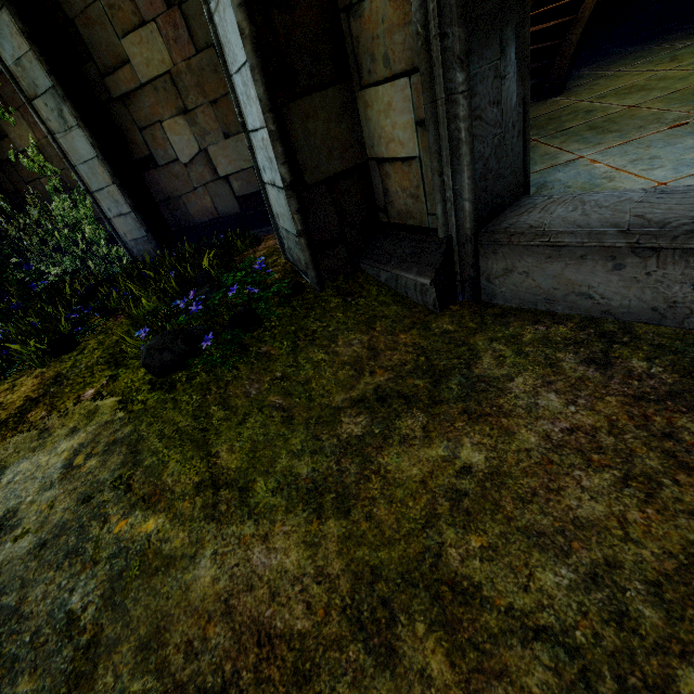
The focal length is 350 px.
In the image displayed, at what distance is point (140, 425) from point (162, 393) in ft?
0.91

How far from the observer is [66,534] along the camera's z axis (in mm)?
1772

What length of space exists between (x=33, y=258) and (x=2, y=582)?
7.13m

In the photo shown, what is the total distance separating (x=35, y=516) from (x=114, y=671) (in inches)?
41.7

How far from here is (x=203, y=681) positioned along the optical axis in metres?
1.25

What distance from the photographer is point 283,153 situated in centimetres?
241

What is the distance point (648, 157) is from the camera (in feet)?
9.93

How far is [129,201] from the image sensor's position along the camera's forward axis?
502 cm

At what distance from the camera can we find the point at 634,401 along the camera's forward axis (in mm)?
1675

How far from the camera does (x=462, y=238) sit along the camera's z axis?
2430 millimetres

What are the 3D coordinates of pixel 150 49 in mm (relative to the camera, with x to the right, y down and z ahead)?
(-2375, -3592, 4188)

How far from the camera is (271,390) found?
7.43 ft

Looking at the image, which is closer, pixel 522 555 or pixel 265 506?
pixel 522 555

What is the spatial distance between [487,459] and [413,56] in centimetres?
229

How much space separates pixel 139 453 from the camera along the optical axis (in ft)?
6.80

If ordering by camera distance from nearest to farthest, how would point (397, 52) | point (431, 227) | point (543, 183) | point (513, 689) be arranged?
point (513, 689)
point (397, 52)
point (431, 227)
point (543, 183)

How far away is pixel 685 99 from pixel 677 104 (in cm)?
16

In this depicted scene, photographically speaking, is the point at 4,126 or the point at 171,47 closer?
the point at 171,47

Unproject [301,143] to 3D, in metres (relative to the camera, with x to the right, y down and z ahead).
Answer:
(-0.33, -1.49, 2.54)

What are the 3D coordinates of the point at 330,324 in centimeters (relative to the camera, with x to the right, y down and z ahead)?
(-13, -17, 268)

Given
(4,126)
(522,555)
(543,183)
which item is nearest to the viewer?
(522,555)

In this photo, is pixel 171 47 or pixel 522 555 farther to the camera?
pixel 171 47

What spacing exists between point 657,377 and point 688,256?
0.61m
